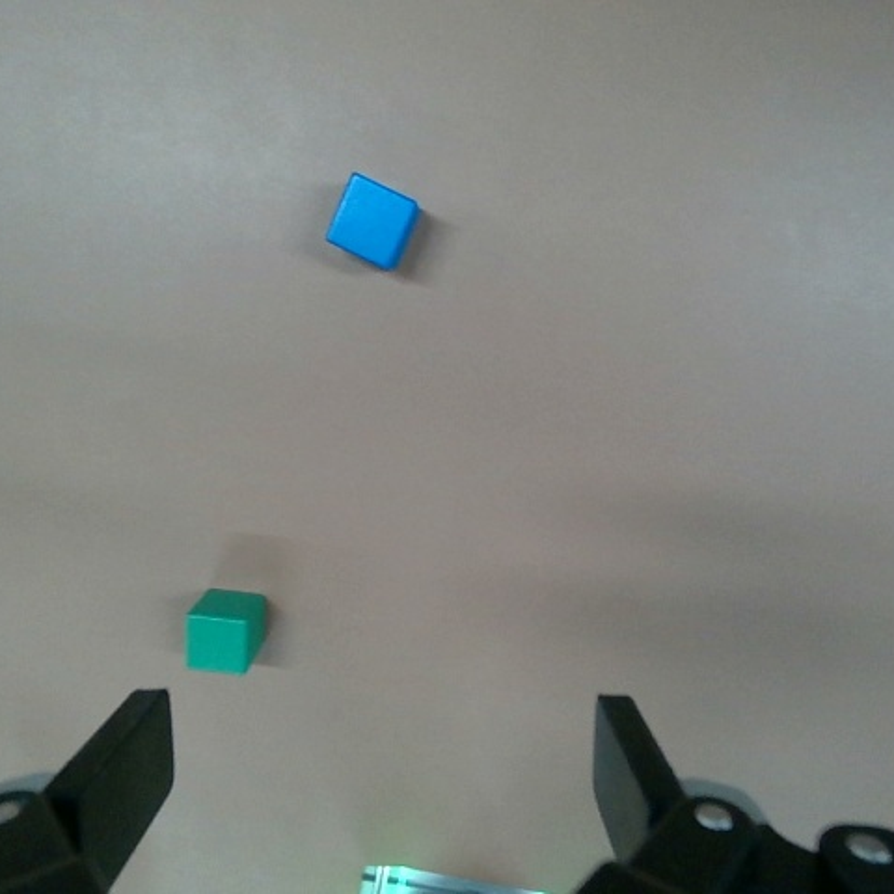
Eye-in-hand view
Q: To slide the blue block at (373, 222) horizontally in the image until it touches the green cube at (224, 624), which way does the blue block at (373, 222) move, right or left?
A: left
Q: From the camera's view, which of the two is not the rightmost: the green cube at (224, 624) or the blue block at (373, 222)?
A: the green cube
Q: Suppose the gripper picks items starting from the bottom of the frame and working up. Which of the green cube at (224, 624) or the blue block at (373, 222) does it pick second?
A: the blue block
